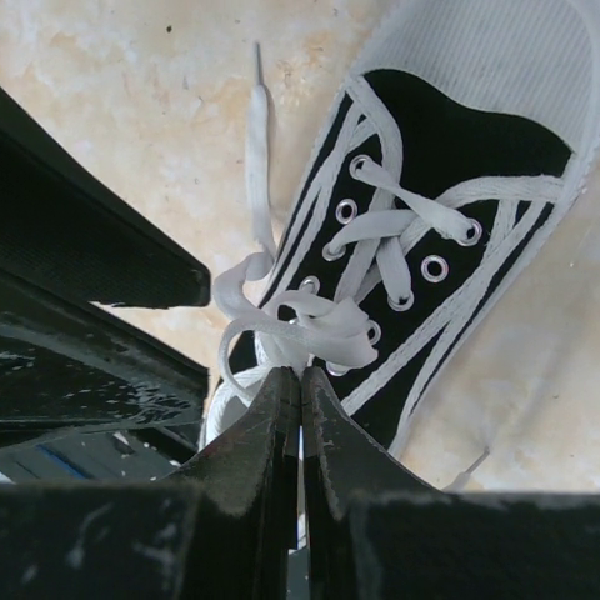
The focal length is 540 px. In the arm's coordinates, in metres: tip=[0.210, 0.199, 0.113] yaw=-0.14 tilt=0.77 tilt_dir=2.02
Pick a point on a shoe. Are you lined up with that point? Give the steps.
Shoe: at (474, 115)
Spot straight below the gripper: (341, 349)
Offset right in the picture ≈ 0.030 m
Offset up in the picture ≈ 0.073 m
Picture right, in the arm's axes = (cos(yaw), sin(yaw)) = (cos(-0.14), sin(-0.14)) = (0.990, -0.140)
Picture up, in the arm's axes = (-sin(yaw), cos(yaw)) = (0.140, 0.990)
Move = offset right × picture right + offset up × picture up = 0.030 × (0.990, -0.140) + 0.073 × (0.140, 0.990) = (0.040, 0.068) m
New position = tip + move = (0.210, 0.199) + (0.040, 0.068) = (0.250, 0.267) m
Length of the move = √(0.040² + 0.068²) = 0.079 m
Lined up (within 0.02 m)? 0.079 ≥ 0.02, so no
